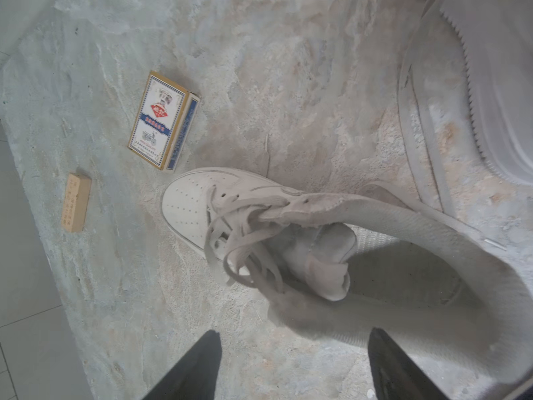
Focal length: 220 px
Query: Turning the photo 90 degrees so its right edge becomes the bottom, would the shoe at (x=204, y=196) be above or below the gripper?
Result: above
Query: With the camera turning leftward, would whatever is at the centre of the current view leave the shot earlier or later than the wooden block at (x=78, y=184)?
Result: earlier
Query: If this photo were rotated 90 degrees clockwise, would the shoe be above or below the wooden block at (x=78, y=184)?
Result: below
